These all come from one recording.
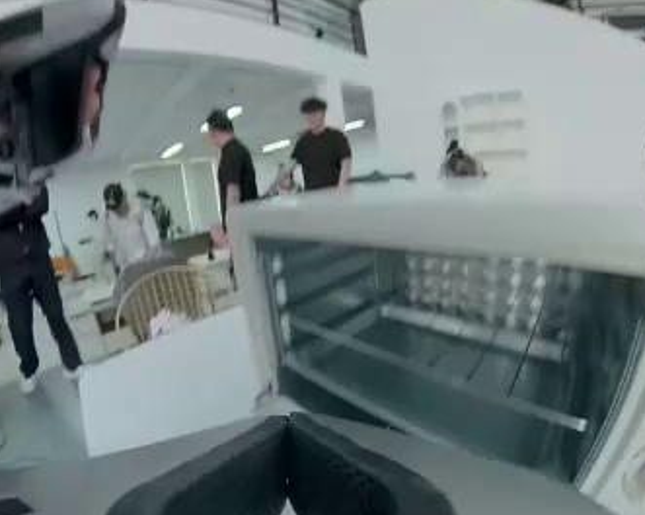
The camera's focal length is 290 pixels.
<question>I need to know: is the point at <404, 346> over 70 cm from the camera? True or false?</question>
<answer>False</answer>
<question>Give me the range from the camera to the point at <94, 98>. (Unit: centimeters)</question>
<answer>15.5 cm</answer>
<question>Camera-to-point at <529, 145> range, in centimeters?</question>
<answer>272.7 cm</answer>
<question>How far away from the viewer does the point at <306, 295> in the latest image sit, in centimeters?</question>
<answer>37.6 cm</answer>
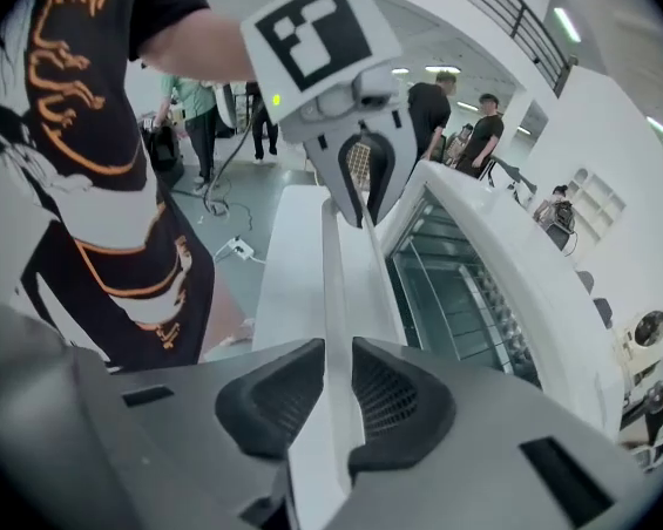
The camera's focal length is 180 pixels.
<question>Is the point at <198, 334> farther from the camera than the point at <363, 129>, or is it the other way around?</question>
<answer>The point at <198, 334></answer>
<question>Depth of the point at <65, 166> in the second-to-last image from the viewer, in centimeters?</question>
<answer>16.2 cm</answer>
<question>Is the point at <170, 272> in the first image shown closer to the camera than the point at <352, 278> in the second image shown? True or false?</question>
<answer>False</answer>
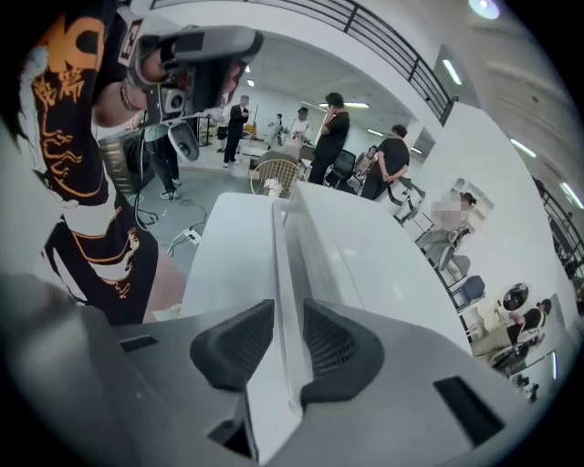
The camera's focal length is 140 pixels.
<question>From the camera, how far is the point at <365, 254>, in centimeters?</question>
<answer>17.3 cm</answer>
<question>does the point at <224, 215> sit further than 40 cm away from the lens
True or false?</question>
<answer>True</answer>
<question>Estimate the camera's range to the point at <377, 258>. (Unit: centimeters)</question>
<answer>17.4 cm</answer>
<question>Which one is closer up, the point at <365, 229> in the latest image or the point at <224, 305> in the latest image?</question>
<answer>The point at <365, 229> in the latest image</answer>
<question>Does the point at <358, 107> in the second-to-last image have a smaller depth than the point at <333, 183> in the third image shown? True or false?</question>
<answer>True</answer>
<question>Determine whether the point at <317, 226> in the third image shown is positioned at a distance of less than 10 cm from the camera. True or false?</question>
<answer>False</answer>
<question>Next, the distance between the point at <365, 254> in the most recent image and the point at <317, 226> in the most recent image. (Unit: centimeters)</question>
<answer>7.7 cm</answer>
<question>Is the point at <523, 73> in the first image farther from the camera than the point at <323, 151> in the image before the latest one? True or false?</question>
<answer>True</answer>
